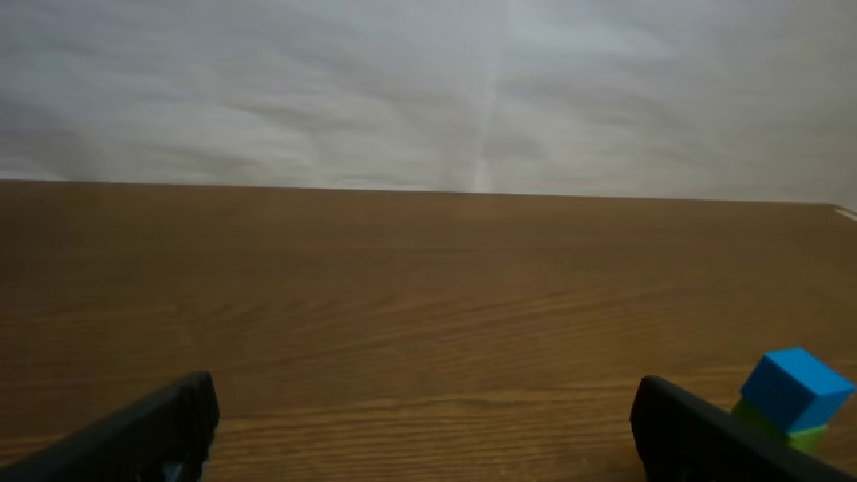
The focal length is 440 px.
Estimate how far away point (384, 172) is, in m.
0.641
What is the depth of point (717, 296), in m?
0.506
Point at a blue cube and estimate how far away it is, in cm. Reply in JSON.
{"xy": [797, 390], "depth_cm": 19.5}
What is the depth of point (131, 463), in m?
0.073
